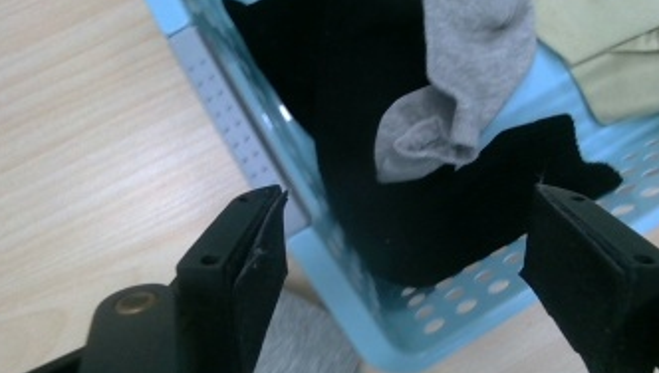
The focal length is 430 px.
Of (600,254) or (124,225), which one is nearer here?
(600,254)

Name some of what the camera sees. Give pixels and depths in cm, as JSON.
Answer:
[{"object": "black garment", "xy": [392, 100], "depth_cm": 21.9}]

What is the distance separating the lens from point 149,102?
230 mm

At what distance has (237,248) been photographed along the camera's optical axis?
0.077m

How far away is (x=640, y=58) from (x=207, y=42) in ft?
0.728

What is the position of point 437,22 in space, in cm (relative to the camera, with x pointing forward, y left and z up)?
(18.4, -4.7, 7.1)

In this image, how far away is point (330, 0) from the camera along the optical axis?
20.9 centimetres

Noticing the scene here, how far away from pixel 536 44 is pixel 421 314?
0.160 meters

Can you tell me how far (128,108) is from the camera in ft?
0.756

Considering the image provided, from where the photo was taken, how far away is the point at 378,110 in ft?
0.716

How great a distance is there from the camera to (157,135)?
231mm

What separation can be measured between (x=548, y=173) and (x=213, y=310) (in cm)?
19.8

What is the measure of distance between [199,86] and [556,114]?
188 millimetres

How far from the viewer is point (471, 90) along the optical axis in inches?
7.70

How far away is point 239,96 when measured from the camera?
0.156m

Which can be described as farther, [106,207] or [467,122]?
[106,207]

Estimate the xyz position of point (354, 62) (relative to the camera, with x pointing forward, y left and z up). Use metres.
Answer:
(0.214, -0.013, 0.062)

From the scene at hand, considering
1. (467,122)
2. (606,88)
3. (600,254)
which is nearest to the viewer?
(600,254)
